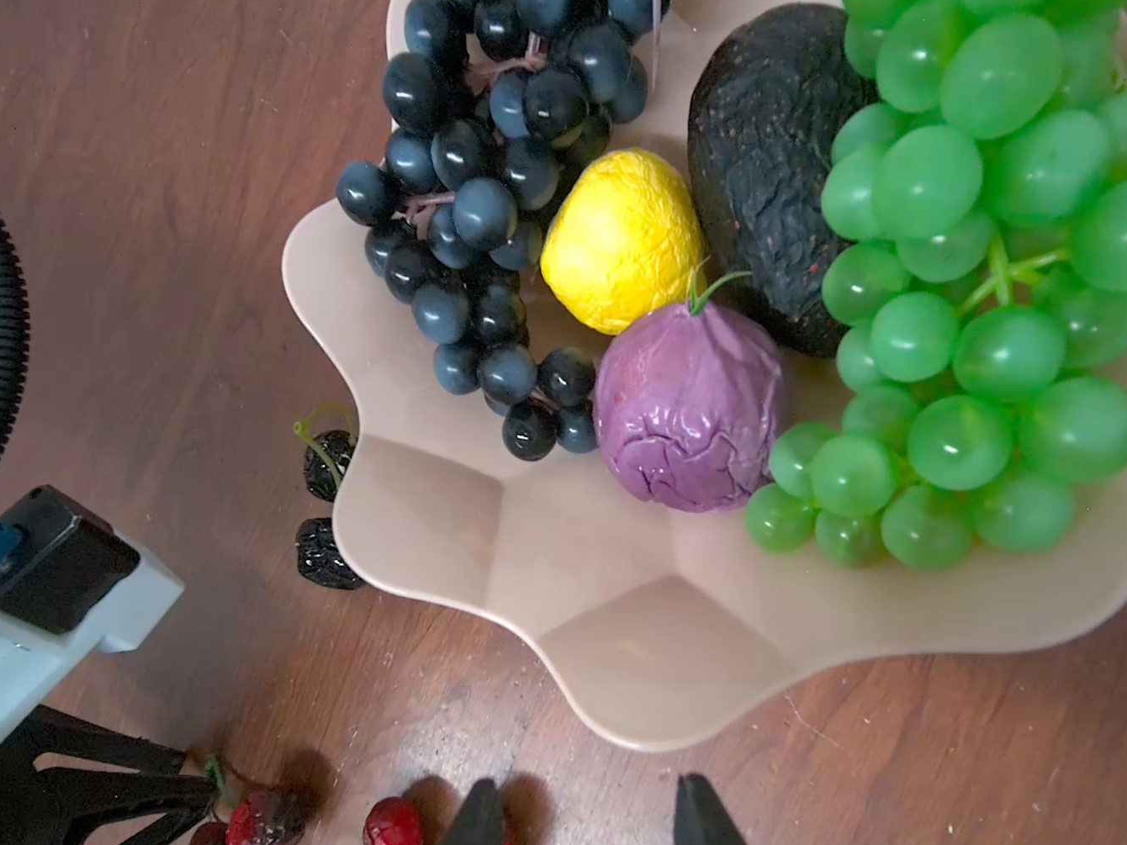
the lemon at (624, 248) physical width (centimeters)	4.5
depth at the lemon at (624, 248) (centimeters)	16.9
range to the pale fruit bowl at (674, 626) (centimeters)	15.7
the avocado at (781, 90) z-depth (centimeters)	14.6
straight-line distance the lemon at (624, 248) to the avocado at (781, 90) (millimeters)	54
